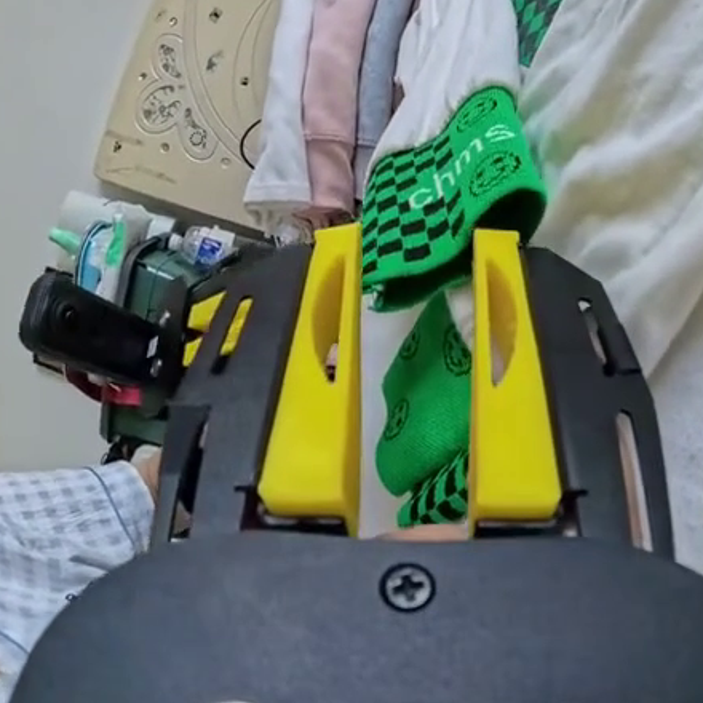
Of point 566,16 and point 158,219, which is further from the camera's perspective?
point 158,219

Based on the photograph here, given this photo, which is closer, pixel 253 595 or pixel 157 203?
pixel 253 595

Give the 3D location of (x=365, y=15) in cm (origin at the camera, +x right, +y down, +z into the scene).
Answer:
(0.9, -53.0, 58.1)

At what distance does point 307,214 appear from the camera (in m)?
0.707

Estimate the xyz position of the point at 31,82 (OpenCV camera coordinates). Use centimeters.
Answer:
(-146.5, -105.6, 145.9)

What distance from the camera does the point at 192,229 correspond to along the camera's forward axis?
153.0 cm

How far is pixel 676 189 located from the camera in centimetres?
13.4

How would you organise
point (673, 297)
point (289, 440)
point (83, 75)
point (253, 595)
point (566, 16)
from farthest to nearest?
point (83, 75) → point (566, 16) → point (673, 297) → point (289, 440) → point (253, 595)

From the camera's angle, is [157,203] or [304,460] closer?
[304,460]

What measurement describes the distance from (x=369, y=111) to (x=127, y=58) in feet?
4.943

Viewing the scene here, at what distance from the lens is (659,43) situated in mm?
131

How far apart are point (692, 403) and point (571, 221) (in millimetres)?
105

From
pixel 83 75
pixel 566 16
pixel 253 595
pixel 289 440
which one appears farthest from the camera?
pixel 83 75

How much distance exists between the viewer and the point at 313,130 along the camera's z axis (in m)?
0.624

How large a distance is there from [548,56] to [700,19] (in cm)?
12.7

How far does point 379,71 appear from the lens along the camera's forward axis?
603mm

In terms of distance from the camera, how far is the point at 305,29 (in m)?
0.609

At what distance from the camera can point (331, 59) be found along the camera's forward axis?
1.955 ft

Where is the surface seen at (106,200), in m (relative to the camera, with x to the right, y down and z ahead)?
(-1.011, -0.553, 1.612)

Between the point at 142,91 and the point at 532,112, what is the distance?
1806 millimetres

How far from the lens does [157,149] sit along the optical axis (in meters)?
1.571

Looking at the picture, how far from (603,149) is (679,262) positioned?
77mm

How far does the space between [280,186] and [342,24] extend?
0.283 meters
